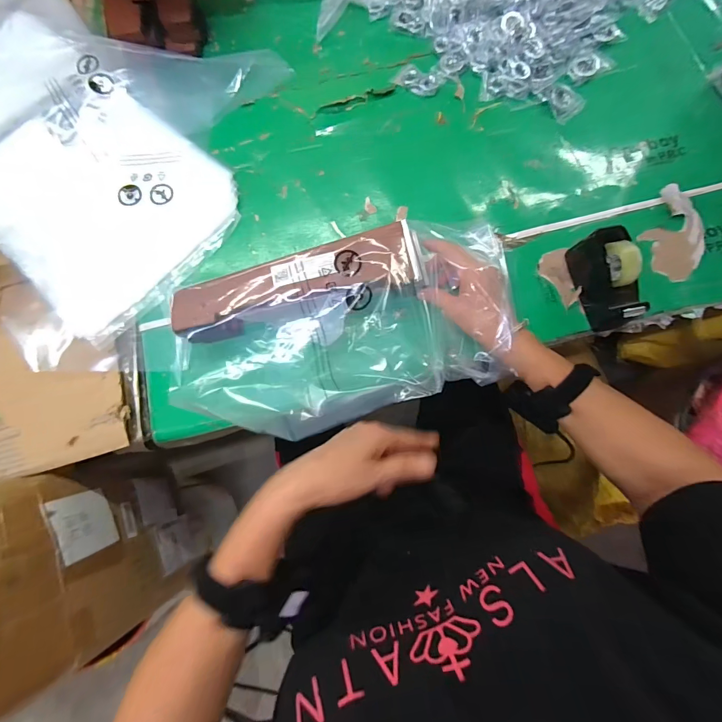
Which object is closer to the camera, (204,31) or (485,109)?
(485,109)

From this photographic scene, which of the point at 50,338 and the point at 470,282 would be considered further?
the point at 50,338

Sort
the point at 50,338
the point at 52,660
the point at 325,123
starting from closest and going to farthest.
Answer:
1. the point at 52,660
2. the point at 50,338
3. the point at 325,123

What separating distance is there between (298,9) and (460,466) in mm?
763

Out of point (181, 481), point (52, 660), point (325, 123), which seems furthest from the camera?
point (181, 481)

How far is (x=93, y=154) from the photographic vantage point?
0.538m

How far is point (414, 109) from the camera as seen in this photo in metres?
0.536

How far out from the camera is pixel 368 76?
0.553 meters

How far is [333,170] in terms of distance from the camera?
0.530 metres

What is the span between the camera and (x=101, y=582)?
45.8 cm

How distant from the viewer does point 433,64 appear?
54.7 centimetres

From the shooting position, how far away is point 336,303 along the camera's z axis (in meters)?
0.451

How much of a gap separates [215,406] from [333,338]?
0.160 metres

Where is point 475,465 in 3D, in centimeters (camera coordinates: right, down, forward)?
(15.9, 14.4, 51.4)

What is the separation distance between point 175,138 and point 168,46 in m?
0.165

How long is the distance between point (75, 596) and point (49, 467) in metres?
0.153

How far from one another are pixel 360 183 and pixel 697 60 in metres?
0.518

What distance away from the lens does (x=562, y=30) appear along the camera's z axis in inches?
20.65

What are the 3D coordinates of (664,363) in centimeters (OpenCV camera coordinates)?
(71.2, 0.6, 85.3)

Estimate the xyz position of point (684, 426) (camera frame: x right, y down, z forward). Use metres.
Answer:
(0.523, 0.106, 0.588)

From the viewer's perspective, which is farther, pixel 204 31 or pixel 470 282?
pixel 204 31

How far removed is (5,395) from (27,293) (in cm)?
13.4

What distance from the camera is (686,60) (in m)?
0.522
